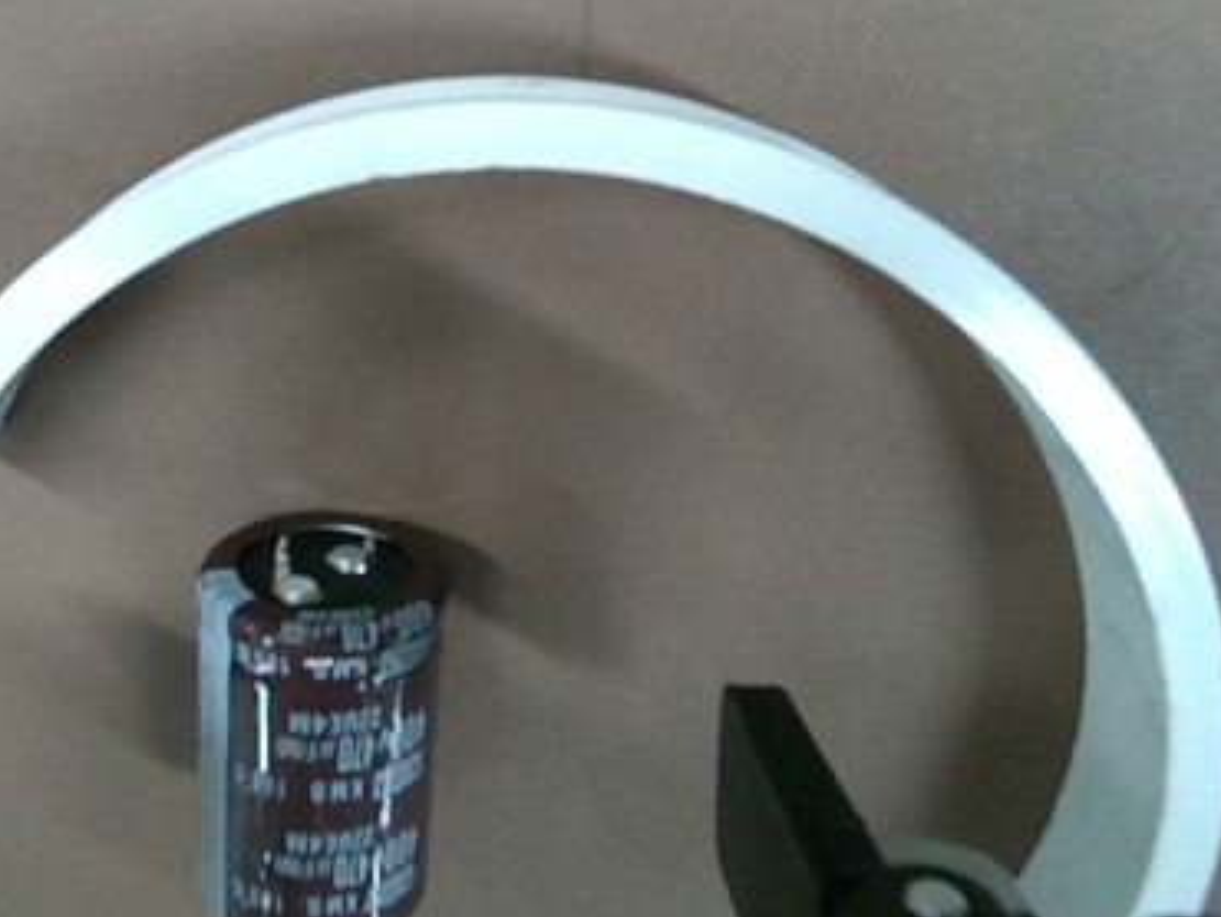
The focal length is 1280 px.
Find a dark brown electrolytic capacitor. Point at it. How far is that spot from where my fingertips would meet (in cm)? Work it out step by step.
Where the fingertips would meet: pixel (342, 755), depth ~ 16.4 cm
Dark brown electrolytic capacitor: pixel (325, 740), depth ~ 14.7 cm
Forward = object depth - fingertip depth = 14.7 - 16.4 = -1.7 cm
Right of the fingertips ~ -0.1 cm
Down from the fingertips ~ -0.8 cm
Distance = sqrt(forward**2 + right**2 + down**2) = sqrt((-1.7)**2 + (-0.1)**2 + (-0.8)**2) = 1.9 cm
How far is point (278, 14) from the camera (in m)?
0.15
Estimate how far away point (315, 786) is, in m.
0.15
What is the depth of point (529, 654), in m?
0.17
